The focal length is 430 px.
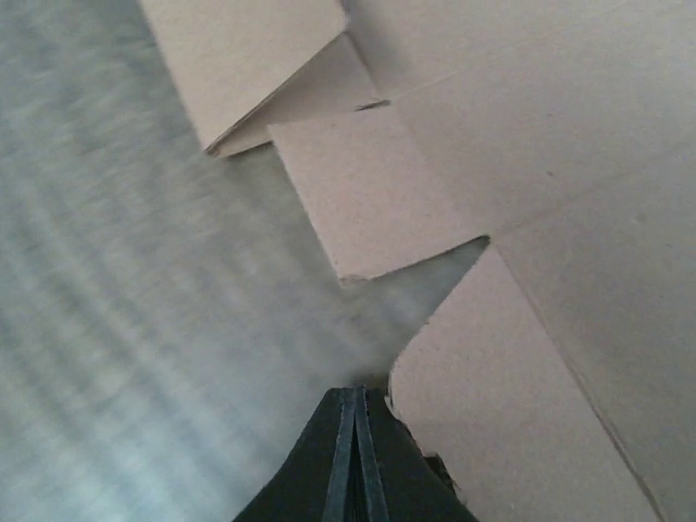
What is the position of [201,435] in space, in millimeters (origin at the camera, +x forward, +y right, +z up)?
(98, -33, -41)

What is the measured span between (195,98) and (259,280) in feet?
0.184

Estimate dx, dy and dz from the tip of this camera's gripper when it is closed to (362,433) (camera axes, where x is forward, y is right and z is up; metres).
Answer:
(-0.024, 0.001, 0.005)

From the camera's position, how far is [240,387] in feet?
0.330

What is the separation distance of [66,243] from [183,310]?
0.038 meters

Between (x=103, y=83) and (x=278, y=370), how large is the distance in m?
0.100

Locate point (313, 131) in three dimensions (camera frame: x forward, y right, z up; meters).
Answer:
(0.123, -0.009, 0.038)

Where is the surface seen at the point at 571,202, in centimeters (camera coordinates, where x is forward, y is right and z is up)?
(10.6, 5.7, 1.5)

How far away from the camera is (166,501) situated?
94 millimetres

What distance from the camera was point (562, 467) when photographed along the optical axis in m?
0.091

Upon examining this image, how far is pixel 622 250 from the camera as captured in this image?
0.102 m

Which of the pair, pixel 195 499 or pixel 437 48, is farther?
pixel 437 48

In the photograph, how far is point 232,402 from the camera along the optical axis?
0.327 ft

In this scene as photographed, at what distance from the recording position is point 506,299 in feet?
0.332

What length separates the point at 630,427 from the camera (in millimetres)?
91

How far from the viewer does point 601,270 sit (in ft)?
0.331

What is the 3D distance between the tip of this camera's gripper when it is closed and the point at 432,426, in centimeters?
1.8

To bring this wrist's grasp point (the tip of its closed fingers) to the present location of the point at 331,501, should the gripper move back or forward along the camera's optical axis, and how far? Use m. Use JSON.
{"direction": "back", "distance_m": 0.040}

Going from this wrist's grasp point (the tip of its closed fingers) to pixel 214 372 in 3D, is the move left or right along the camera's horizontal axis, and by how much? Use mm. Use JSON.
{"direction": "left", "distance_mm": 33}

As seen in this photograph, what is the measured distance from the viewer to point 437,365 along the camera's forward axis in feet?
0.318

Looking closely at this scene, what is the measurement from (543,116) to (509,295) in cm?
5.4

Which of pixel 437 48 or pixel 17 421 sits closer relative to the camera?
pixel 17 421

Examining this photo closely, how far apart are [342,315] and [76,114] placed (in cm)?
9.7

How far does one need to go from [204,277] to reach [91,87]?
0.231 ft

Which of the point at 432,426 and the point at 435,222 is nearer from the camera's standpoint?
the point at 432,426
